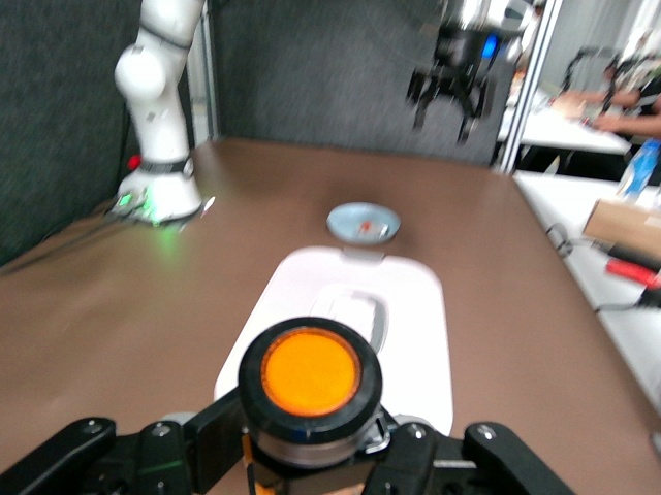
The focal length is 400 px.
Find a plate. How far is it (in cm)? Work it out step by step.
Location: (354, 222)
Opposite edges: (326, 223), (400, 223)
Size in the image = 400 - 326 = 74 px
Actual size ≈ 19.0 cm
Depth = focal length · actual size / size in the image = 400 · 19.0 / 74 = 102.7 cm
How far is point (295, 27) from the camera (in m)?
1.466
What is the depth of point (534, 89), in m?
1.378
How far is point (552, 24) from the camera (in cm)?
127.8
